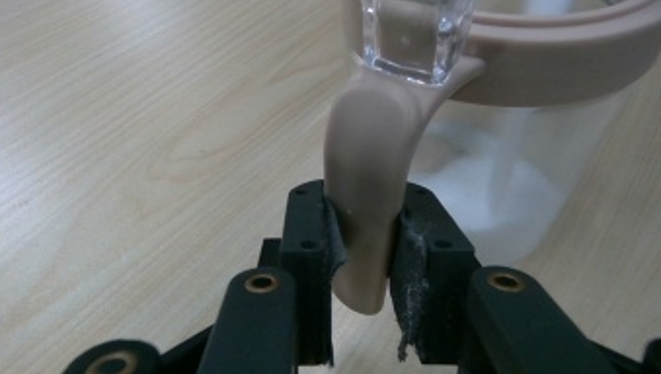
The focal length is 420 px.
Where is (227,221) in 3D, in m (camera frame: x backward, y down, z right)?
(-0.170, 0.014, -0.042)

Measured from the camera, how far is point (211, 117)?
0.214m

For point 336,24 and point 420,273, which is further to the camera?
point 336,24

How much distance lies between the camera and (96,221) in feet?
0.568

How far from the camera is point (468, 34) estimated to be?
0.239ft

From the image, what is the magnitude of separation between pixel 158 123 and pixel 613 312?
20.8cm

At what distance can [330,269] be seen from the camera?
80mm

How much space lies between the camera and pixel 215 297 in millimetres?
149

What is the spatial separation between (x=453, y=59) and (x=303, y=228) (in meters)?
0.040

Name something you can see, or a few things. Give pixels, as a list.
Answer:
- beige band (582, 39)

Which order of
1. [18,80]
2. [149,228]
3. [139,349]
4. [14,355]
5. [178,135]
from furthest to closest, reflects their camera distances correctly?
[18,80] → [178,135] → [149,228] → [14,355] → [139,349]

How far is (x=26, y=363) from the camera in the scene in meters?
0.135

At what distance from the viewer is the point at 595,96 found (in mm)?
90

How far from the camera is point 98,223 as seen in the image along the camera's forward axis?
0.173 m

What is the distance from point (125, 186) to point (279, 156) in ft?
0.227

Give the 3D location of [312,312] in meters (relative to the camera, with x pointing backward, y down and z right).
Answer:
(-0.076, 0.023, -0.003)

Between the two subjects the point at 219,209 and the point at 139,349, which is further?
the point at 219,209

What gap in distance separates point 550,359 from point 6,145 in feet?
0.816
